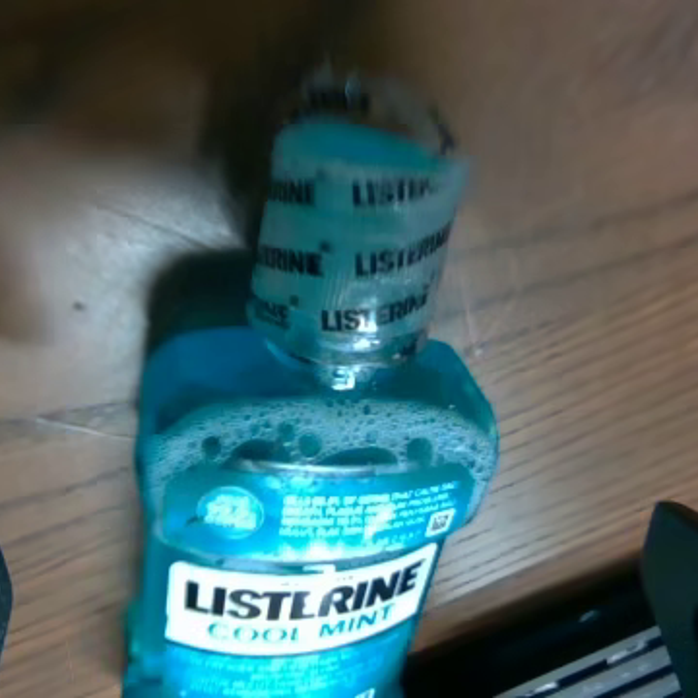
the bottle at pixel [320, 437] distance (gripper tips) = 2 centimetres.
